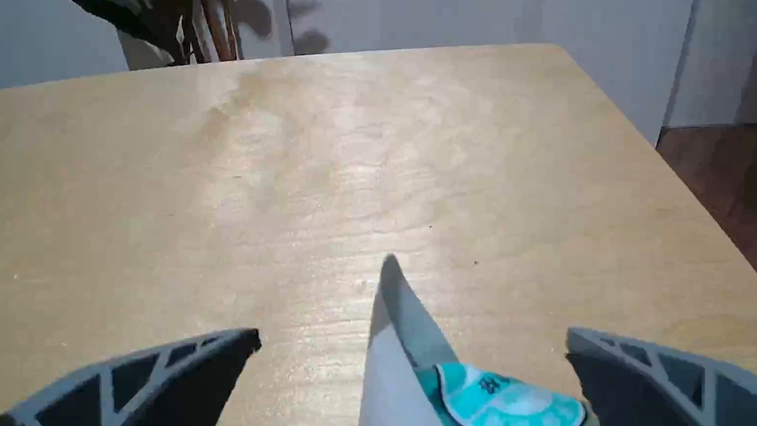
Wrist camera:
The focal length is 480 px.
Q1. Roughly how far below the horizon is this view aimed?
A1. Around 38 deg.

